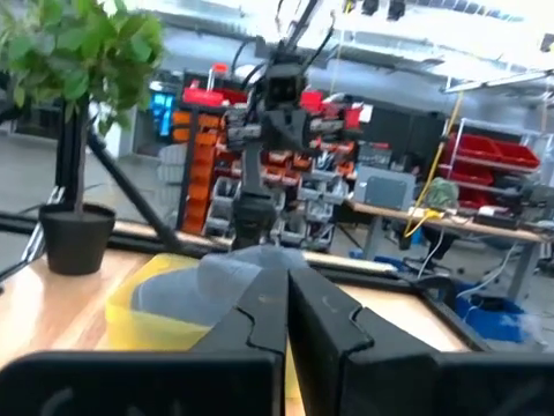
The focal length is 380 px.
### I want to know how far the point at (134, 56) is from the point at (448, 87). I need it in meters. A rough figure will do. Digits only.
4.7

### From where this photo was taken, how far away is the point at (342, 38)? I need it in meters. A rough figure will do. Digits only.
4.2

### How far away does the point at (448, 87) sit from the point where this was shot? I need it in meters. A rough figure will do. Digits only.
4.5

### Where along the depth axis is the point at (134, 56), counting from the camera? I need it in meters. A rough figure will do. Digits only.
0.5

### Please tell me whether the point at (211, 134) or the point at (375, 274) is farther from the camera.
point at (211, 134)

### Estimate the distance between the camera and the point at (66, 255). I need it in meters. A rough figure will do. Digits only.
0.5

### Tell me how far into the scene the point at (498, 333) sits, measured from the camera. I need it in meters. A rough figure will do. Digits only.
2.3

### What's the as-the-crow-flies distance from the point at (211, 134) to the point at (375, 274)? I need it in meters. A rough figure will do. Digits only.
1.8

